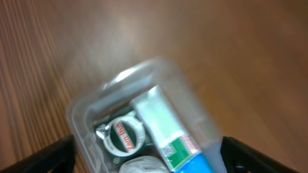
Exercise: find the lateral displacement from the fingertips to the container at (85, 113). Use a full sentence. The off-center distance of the container at (85, 113) from the gripper centerline is 4.4 in left.
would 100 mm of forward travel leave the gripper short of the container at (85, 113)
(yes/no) Yes.
